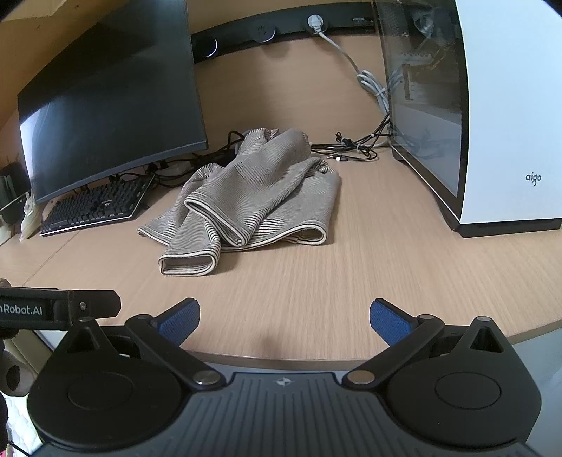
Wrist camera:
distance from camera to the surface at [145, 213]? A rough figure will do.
48 centimeters.
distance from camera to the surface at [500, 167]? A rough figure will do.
20 centimeters.
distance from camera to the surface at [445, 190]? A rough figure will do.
28 centimeters.
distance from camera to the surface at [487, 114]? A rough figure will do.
18 centimeters.
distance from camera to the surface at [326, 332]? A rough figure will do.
20 centimeters.
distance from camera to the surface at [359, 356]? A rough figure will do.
17 centimeters.
